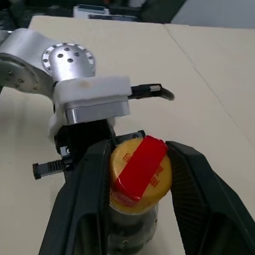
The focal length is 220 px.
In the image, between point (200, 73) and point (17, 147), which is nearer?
point (17, 147)

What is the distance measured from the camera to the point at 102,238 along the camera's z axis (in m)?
0.06

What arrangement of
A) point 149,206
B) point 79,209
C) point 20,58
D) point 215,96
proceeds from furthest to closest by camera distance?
point 215,96
point 20,58
point 149,206
point 79,209

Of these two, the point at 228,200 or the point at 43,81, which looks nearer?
the point at 228,200

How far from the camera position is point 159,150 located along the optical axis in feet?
0.29

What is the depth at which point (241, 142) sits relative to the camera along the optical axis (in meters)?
0.35

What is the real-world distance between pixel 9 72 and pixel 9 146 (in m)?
0.12

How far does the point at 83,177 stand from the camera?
0.07 metres

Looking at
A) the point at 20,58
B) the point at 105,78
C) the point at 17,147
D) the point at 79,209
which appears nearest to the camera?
the point at 79,209

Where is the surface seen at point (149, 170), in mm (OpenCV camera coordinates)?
(8, 16, 83)

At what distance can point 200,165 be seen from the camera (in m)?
0.07

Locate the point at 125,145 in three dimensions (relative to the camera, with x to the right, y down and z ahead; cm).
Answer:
(-0.1, 0.7, 8.8)

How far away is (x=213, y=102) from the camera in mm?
409

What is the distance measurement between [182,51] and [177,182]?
1.674 ft

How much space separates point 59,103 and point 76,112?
0.01m

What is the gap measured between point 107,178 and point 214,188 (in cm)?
3.5

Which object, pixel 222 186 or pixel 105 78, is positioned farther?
pixel 105 78

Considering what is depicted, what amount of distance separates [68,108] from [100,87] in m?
0.02

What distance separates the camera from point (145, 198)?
0.08 metres

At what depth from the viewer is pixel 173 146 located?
0.292 ft

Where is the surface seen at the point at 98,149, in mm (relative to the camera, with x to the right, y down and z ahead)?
(-11, 8, 85)

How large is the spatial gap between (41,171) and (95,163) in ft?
0.33

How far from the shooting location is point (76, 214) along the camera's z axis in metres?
0.06
